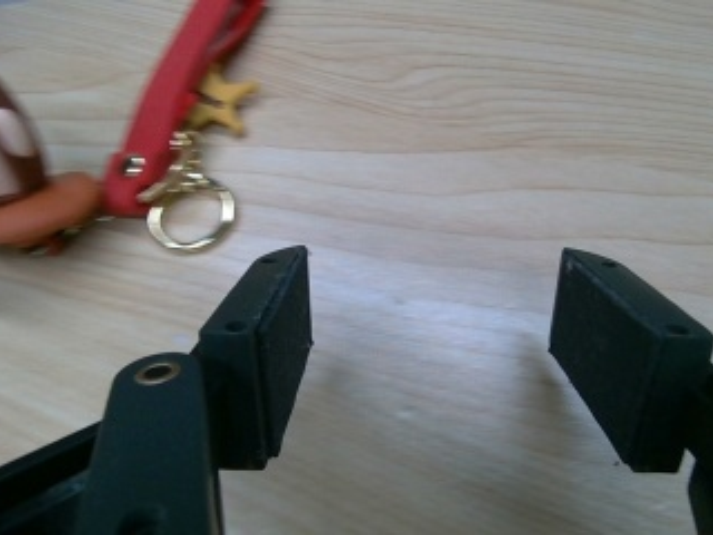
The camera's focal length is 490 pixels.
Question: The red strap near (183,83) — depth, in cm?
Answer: It's roughly 14.7 centimetres from the lens.

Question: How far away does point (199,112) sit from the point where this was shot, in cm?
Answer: Around 15.3 centimetres.

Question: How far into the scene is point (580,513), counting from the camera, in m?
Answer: I'd say 0.095 metres.

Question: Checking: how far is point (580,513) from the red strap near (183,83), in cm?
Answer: About 15.1 centimetres, straight-line.

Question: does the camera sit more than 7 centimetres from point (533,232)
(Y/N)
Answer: Y

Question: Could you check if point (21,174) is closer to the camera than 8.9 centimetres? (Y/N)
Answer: N

